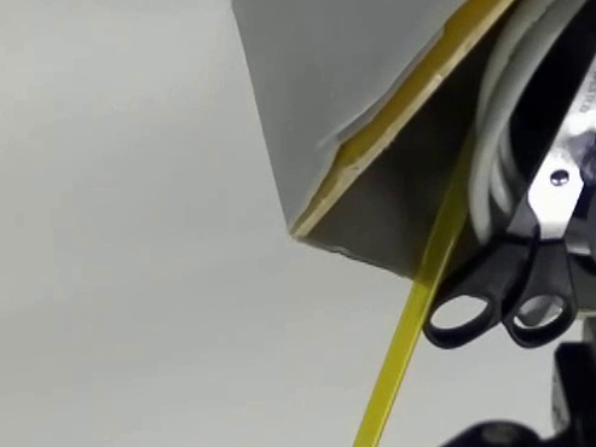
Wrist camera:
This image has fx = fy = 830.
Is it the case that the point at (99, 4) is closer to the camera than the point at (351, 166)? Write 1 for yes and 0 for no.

0

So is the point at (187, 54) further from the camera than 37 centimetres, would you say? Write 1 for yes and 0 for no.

0

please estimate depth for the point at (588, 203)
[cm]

22.4 centimetres

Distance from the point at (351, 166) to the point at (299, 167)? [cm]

1.9 centimetres

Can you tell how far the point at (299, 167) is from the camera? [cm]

21.6 centimetres

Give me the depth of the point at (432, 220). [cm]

26.0 centimetres

